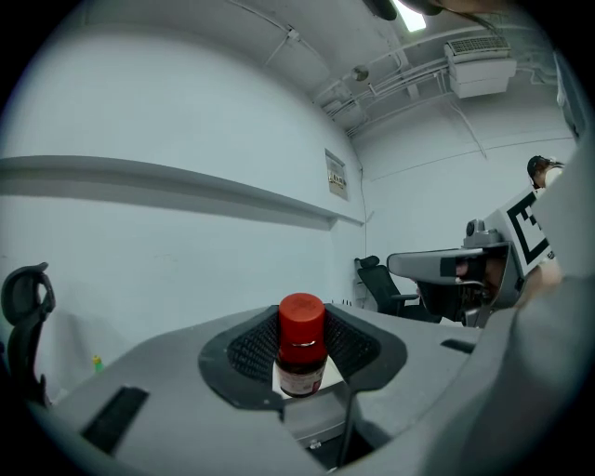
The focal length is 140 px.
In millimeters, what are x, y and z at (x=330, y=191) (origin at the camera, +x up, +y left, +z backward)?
(463, -324, -1369)

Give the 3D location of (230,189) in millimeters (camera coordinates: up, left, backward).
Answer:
(296, 417, -784)

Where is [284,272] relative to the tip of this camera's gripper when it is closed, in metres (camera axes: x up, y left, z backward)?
(-0.220, 0.113, -0.953)

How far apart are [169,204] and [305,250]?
103.9 centimetres

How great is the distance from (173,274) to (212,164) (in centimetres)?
60.6

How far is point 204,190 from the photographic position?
2.353 feet

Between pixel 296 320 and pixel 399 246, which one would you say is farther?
pixel 399 246

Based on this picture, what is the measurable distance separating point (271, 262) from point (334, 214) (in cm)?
83.4

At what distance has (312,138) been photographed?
128.3cm

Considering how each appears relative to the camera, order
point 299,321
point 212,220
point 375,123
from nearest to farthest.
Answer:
point 299,321 < point 212,220 < point 375,123

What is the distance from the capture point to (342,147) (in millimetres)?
1765

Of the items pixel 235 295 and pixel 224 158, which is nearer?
pixel 224 158

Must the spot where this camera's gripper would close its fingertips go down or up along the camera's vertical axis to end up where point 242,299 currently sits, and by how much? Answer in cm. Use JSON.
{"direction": "down", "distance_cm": 34.0}

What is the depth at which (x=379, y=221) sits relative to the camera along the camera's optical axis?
5.931 ft

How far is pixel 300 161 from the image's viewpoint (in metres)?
1.101

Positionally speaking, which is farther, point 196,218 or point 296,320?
point 196,218

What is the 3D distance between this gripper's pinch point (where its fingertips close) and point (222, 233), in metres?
0.813

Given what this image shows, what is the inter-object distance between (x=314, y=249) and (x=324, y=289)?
1.440 feet

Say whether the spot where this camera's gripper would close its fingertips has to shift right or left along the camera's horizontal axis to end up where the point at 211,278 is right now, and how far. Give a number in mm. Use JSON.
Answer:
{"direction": "left", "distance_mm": 498}

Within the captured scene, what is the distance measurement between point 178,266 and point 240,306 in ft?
1.426

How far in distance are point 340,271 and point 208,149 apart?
1.506m

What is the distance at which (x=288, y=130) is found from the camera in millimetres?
1041

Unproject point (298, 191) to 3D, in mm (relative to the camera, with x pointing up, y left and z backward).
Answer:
(346, -3, -1036)

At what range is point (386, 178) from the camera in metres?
1.754

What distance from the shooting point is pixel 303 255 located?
4.014 ft

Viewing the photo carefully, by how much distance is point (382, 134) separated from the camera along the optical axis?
1.732 m

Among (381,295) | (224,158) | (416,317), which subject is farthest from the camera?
(381,295)
